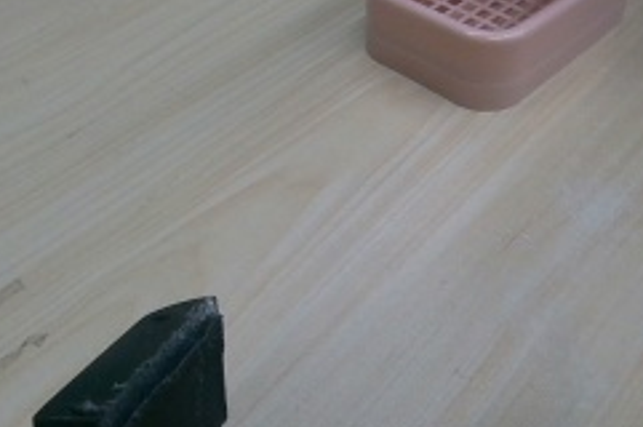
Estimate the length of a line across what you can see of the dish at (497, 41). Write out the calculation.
True span: about 10.9 cm
Edges: (366, 42), (593, 42)
Span in pixels = 593 - 366 = 227 px
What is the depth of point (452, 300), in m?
0.20
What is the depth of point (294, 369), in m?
0.19
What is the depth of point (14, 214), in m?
0.23
